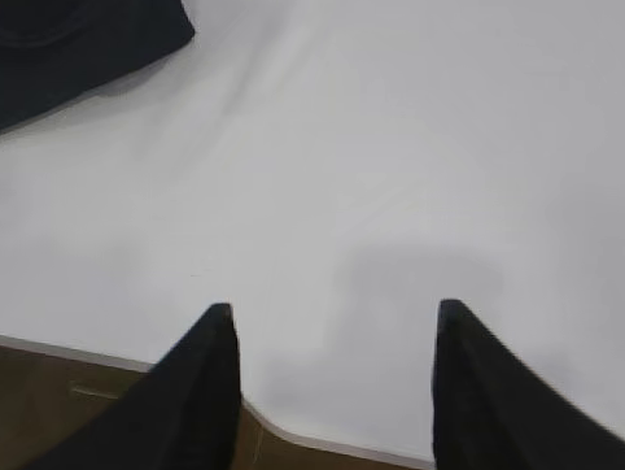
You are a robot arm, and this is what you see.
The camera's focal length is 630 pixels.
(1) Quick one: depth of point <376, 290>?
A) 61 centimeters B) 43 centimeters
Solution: B
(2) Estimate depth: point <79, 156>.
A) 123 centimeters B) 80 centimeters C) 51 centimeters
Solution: C
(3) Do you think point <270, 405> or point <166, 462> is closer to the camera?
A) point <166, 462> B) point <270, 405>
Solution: A
